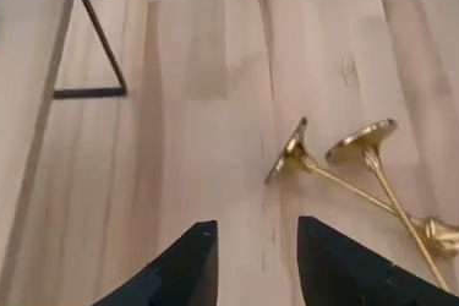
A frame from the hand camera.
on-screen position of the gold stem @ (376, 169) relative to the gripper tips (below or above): Above
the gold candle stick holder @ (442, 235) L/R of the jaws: Right
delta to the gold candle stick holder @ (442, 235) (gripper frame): 16.4 cm to the right, 10.3 cm down and 18.1 cm forward
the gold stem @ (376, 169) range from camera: 33.2 cm
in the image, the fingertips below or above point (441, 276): Above
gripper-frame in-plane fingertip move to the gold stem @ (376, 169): 11.7 cm to the right and 5.9 cm down
